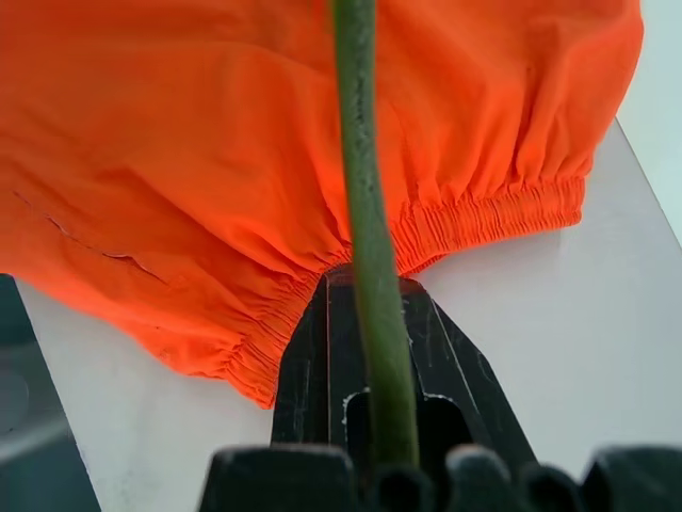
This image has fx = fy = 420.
depth to the point at column 437, row 309 (cm): 7.1
camera range gap the point at column 42, row 335 over the point at column 467, row 417 (cm): 14.7
sensor-to-point at column 329, row 276 distance (cm): 7.5
range to the point at column 605, row 458 (cm): 4.5
measured depth of the point at column 467, row 401 (cm): 5.9
depth of the point at column 287, row 369 (cm): 6.3
Distance (the point at column 437, row 309, the point at column 467, row 401) (cm): 1.7
